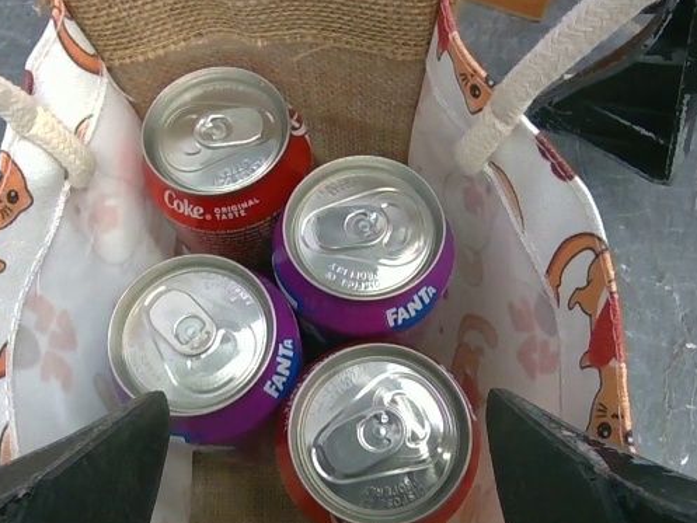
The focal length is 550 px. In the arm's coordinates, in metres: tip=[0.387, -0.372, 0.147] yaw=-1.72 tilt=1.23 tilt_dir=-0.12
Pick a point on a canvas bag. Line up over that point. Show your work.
Canvas bag: pixel (345, 58)
Spot straight below the gripper: (329, 412)
Gap right in the picture ≈ 0.008 m
Gap up in the picture ≈ 0.122 m
Picture right, in the arm's axes = (cos(yaw), sin(yaw)) = (cos(-1.72), sin(-1.72)) = (-0.149, -0.989)
Picture up, in the arm's axes = (-sin(yaw), cos(yaw)) = (0.989, -0.149)
Move = gap right × picture right + gap up × picture up = 0.008 × (-0.149, -0.989) + 0.122 × (0.989, -0.149) = (0.119, -0.026) m
New position = tip + move = (0.387, -0.372) + (0.119, -0.026) = (0.506, -0.398) m
Length of the move = √(0.119² + (-0.026)²) = 0.122 m
Lined up before the move (within 0.02 m)? 0.122 ≥ 0.02, so no
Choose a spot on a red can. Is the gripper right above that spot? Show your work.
Red can: pixel (223, 140)
Spot straight below the gripper: (329, 412)
Gap right in the picture ≈ -0.037 m
Gap up in the picture ≈ 0.098 m
Picture right, in the arm's axes = (cos(yaw), sin(yaw)) = (cos(-1.72), sin(-1.72)) = (-0.149, -0.989)
Picture up, in the arm's axes = (-sin(yaw), cos(yaw)) = (0.989, -0.149)
Move = gap right × picture right + gap up × picture up = -0.037 × (-0.149, -0.989) + 0.098 × (0.989, -0.149) = (0.102, 0.022) m
New position = tip + move = (0.387, -0.372) + (0.102, 0.022) = (0.489, -0.350) m
Length of the move = √(0.102² + 0.022²) = 0.104 m
Lined up (within 0.02 m)? 0.104 ≥ 0.02, so no
